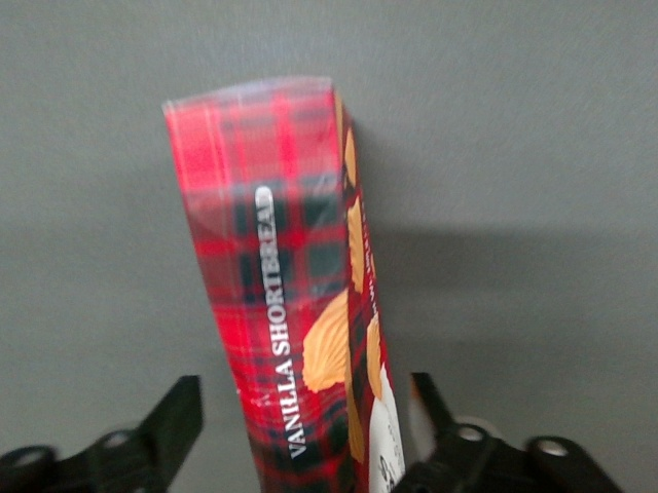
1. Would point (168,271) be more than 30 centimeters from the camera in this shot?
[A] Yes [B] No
[B] No
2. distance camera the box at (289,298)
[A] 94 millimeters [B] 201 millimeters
[A] 94 millimeters
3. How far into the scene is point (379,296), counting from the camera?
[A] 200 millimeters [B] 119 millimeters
[A] 200 millimeters
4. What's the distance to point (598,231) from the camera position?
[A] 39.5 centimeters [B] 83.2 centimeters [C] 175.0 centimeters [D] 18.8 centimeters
[D] 18.8 centimeters
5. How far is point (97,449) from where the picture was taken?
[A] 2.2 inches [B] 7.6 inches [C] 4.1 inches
[C] 4.1 inches
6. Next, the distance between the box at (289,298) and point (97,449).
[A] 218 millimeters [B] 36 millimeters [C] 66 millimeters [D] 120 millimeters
[C] 66 millimeters
